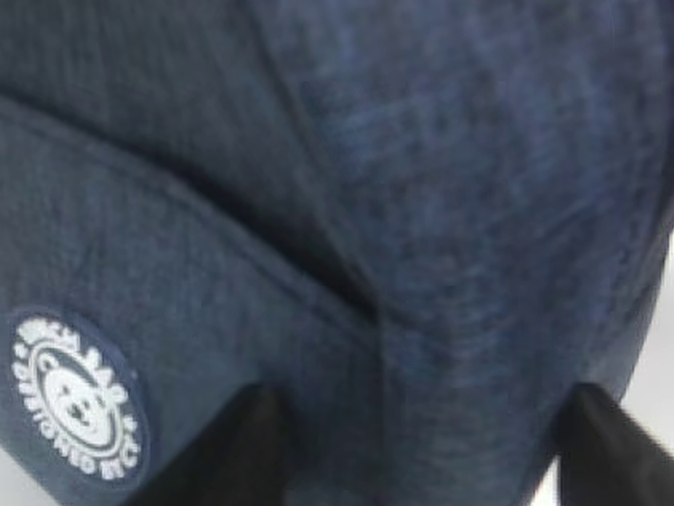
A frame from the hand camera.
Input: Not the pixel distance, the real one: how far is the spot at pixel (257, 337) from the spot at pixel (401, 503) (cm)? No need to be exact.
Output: 3 centimetres
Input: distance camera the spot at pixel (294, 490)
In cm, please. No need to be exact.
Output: 12 centimetres
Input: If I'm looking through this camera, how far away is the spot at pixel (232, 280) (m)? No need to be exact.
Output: 0.11 metres
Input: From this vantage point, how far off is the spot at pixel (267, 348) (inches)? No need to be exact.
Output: 4 inches
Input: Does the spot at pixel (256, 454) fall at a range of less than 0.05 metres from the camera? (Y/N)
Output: N
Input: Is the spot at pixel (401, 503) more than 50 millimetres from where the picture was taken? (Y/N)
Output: Y
